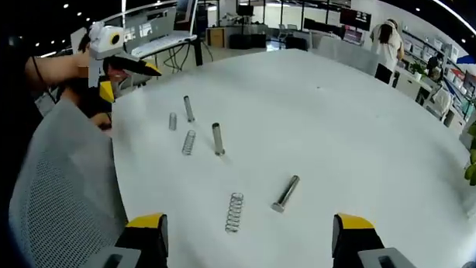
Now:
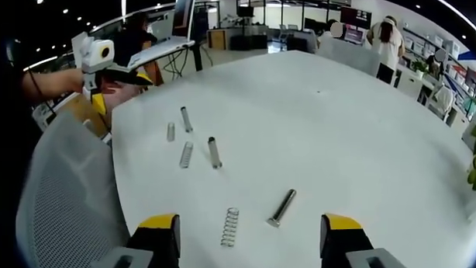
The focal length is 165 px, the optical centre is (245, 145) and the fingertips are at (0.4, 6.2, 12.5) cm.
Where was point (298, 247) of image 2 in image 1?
[302, 233]
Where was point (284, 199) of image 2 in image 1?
[288, 185]
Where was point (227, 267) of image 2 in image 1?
[232, 253]
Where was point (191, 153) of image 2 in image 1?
[194, 141]
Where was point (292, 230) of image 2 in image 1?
[296, 216]
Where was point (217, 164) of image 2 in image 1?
[220, 151]
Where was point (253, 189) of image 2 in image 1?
[256, 176]
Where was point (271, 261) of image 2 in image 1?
[277, 244]
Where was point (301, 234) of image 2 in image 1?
[305, 218]
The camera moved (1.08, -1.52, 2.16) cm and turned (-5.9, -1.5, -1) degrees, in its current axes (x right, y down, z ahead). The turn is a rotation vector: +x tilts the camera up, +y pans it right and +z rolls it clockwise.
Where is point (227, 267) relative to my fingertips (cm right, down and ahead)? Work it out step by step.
In image 1: (232, 253)
Lens distortion: too large to triangulate
Depth by eye ≈ 15.2 cm
Right of the camera ≈ -2.1 cm
Down from the camera ≈ 14.3 cm
From the fingertips = (right, down, depth) - fingertips = (-2.1, 14.3, 15.2) - (0.4, 6.2, 12.5) = (-2.5, 8.1, 2.7) cm
Between the fingers? no
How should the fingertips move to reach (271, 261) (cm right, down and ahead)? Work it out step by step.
In image 1: (277, 244)
Lens distortion: too large to triangulate
Depth by eye ≈ 15.6 cm
Right of the camera ≈ 3.1 cm
Down from the camera ≈ 13.6 cm
From the fingertips = (right, down, depth) - fingertips = (3.1, 13.6, 15.6) - (0.4, 6.2, 12.5) = (2.7, 7.4, 3.1) cm
Between the fingers? no
